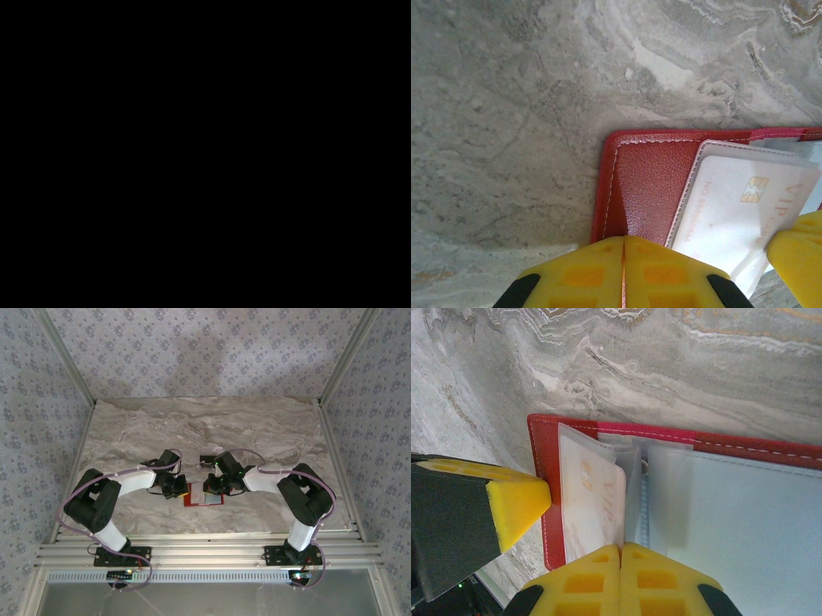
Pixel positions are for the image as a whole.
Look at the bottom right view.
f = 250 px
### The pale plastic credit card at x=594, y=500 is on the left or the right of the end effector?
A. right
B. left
B

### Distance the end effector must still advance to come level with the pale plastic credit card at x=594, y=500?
1.9 centimetres

